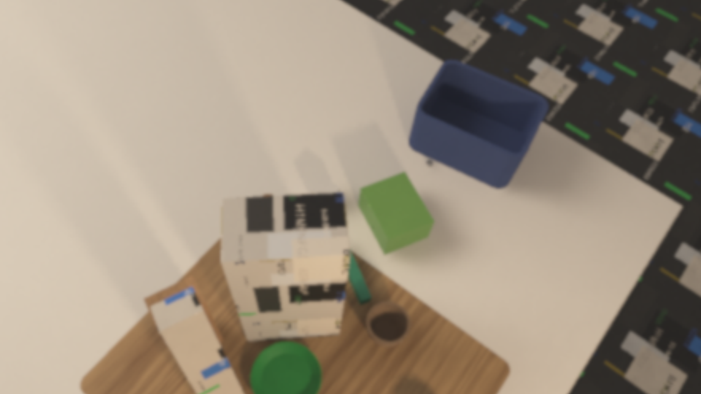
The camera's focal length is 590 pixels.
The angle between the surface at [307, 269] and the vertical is 0°.
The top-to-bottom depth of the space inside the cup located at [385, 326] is 3.7 centimeters.
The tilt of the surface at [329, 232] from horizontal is 0°.
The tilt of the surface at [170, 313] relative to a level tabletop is 20°.
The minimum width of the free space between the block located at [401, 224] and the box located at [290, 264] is 8.2 centimeters.
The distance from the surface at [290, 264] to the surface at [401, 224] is 26.7 centimeters.
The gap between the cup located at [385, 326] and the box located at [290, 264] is 3.2 centimeters.
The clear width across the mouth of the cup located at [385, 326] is 4.7 centimeters.
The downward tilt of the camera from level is 60°.
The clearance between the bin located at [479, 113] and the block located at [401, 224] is 7.0 centimeters.
